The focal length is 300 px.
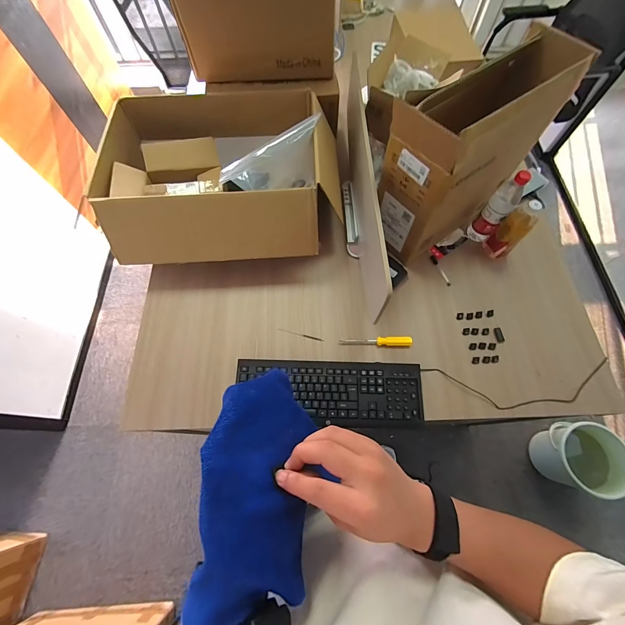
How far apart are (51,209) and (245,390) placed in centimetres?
161.0

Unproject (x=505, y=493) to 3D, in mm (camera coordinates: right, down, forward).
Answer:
(845, 794, 1323)

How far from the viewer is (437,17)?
1.452 m

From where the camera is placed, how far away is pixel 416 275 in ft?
2.849

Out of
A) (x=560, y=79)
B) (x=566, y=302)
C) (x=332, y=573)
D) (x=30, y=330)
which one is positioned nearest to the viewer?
(x=332, y=573)

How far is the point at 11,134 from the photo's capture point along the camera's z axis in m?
1.312

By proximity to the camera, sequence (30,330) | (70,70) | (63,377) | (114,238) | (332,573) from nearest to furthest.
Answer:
(332,573) < (114,238) < (30,330) < (63,377) < (70,70)

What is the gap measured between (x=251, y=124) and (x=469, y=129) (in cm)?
67.3

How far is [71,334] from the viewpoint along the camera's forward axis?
4.617 feet

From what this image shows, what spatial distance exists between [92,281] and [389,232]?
1.501 meters

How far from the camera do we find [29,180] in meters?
1.271

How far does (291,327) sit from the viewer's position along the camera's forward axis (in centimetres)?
80.1

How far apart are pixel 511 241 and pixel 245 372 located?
78.5cm

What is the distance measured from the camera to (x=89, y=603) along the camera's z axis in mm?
1129

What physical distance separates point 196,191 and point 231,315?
33.2 cm

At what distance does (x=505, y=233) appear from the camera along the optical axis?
2.637 feet

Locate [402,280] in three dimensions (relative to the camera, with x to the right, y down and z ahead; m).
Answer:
(0.257, -0.092, 0.861)

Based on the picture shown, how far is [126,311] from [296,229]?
128.9 cm

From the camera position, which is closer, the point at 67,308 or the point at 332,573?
the point at 332,573

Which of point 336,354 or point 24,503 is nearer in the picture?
point 336,354

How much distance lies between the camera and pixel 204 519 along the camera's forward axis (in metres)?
0.252

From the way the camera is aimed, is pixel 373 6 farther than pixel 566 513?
Yes

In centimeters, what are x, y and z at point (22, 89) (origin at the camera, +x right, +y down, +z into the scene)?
(-130.5, -100.4, 137.1)
